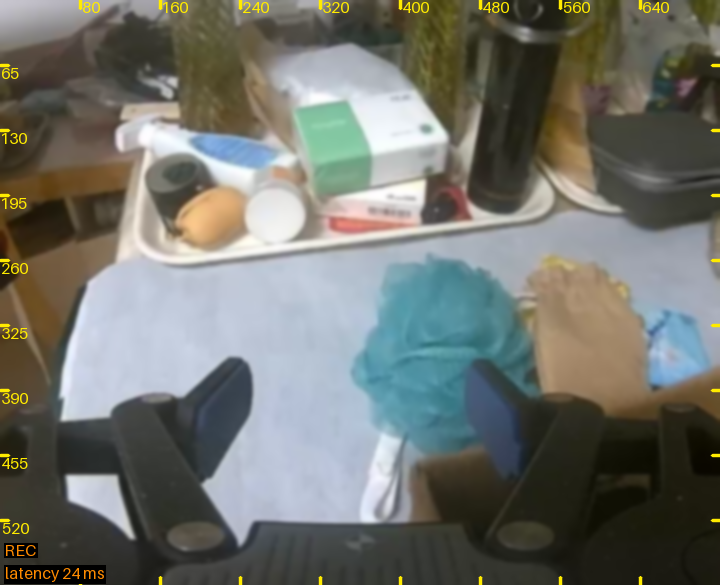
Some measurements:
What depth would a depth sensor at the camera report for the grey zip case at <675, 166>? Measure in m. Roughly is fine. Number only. 0.49
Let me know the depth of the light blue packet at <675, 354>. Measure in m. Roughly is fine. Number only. 0.38
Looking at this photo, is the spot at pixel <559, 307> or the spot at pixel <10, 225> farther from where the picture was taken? spot at pixel <10, 225>
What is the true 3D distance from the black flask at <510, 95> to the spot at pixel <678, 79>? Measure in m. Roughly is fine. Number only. 0.35
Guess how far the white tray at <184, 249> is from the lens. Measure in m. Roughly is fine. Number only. 0.49
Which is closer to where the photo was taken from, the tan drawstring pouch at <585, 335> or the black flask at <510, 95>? tan drawstring pouch
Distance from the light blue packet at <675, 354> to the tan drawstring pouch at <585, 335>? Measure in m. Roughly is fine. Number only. 0.10
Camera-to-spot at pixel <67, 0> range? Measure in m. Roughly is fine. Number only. 0.87
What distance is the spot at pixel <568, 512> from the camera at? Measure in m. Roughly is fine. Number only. 0.07
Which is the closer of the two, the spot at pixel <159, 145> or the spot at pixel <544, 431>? spot at pixel <544, 431>
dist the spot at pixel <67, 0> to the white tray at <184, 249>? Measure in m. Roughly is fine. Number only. 0.77
